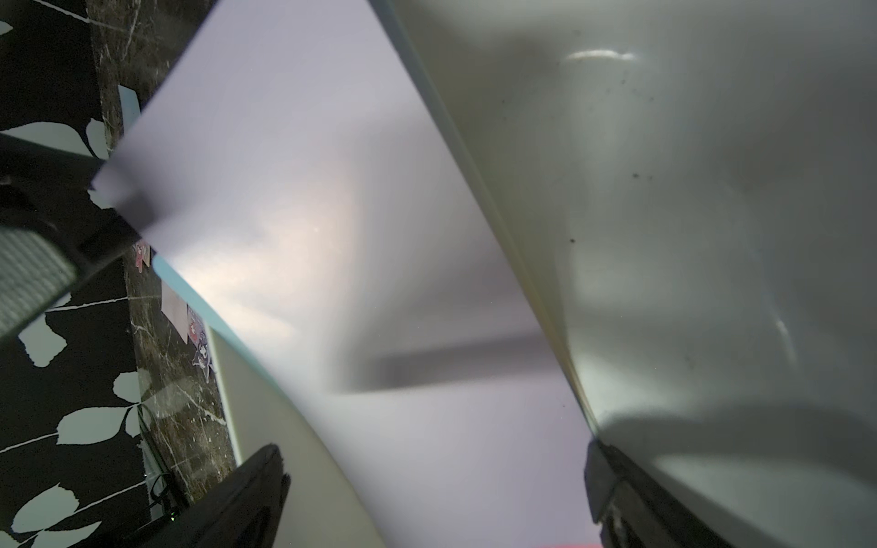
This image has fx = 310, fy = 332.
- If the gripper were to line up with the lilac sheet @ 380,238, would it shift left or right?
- For the lilac sheet @ 380,238, it's left.
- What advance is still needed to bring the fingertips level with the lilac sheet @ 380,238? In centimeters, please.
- Looks like 2 centimeters.
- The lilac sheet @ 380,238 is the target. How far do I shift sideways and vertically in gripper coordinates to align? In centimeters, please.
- It's 2 centimeters left and 6 centimeters up.
